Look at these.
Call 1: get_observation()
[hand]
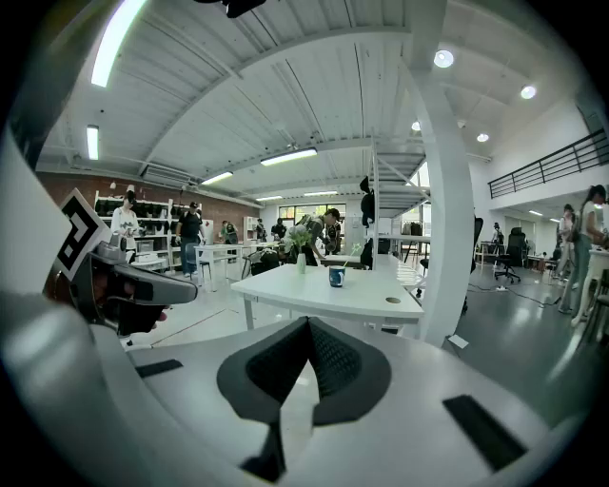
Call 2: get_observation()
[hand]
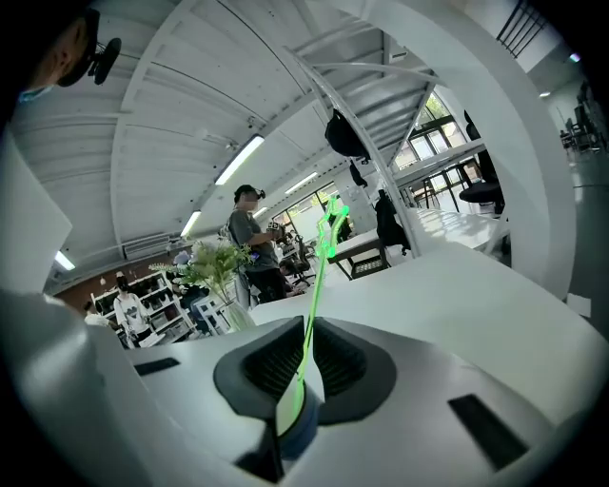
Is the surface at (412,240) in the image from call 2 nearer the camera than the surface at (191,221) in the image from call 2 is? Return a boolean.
True
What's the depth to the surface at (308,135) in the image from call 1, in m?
Roughly 2.60 m
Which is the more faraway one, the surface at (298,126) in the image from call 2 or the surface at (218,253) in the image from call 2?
The surface at (298,126) in the image from call 2
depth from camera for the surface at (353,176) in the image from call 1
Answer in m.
Roughly 4.78 m
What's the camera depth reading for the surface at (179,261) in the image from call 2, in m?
Roughly 0.28 m
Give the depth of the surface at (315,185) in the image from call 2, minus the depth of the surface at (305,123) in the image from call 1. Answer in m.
2.87 m
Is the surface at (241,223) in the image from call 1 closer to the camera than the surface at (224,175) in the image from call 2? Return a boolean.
False
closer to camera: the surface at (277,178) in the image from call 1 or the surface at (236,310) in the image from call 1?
The surface at (236,310) in the image from call 1
